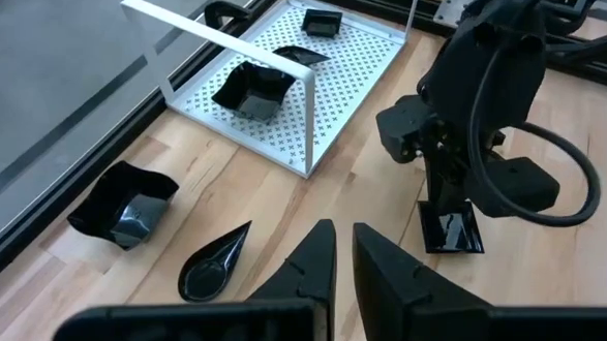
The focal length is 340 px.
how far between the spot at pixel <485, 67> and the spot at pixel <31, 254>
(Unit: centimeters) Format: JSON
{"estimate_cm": 45.9}

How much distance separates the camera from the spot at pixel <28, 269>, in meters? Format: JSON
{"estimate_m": 0.356}

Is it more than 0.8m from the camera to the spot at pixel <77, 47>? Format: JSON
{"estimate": true}

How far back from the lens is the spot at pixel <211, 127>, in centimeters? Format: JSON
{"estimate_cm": 45.2}

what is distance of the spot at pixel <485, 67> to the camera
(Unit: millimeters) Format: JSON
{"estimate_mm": 195}

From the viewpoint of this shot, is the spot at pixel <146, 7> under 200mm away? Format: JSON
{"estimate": false}

